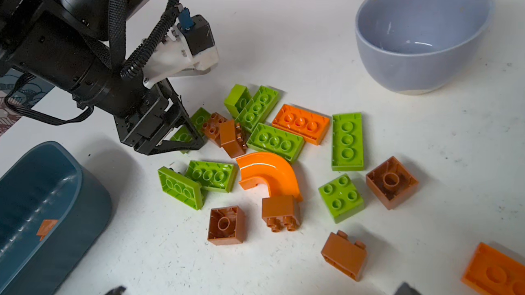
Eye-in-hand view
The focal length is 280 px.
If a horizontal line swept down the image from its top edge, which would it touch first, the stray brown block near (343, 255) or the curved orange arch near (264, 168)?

the curved orange arch

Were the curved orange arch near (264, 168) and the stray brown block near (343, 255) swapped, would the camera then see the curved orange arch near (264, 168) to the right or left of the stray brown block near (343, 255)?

right

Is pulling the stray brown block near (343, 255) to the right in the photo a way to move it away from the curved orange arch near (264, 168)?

yes

